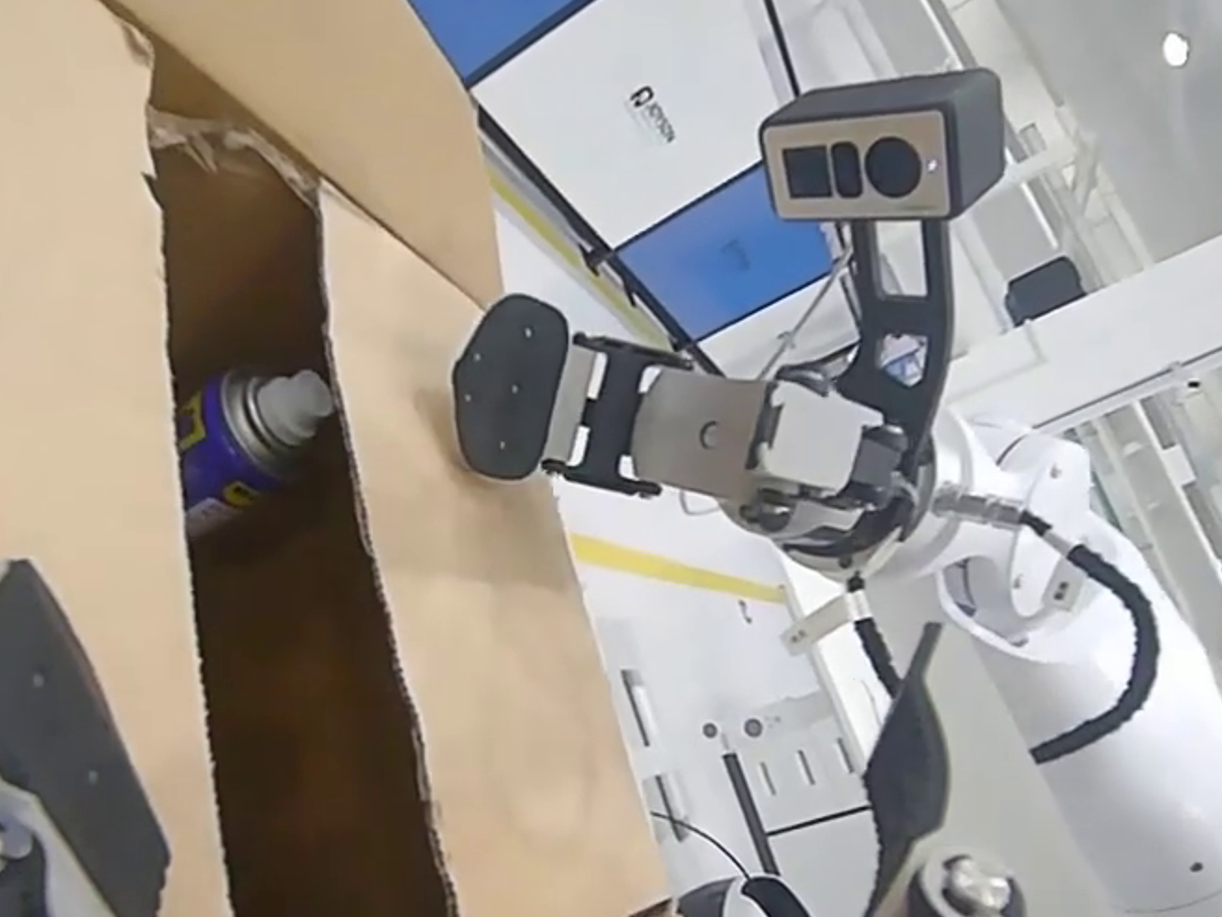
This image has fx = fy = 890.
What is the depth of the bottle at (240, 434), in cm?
29.0
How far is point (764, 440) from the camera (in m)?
0.25
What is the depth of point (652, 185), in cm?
387.1
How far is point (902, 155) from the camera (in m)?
0.26
